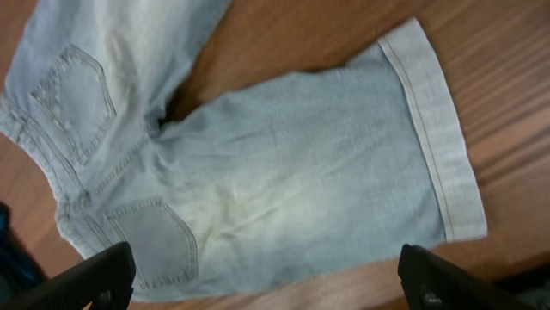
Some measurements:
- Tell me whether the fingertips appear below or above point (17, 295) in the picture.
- above
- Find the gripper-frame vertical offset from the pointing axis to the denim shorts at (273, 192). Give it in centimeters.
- down by 9.8 cm
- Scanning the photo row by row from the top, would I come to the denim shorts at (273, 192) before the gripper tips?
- yes
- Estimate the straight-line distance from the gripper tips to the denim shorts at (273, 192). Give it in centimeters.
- about 21.9 cm
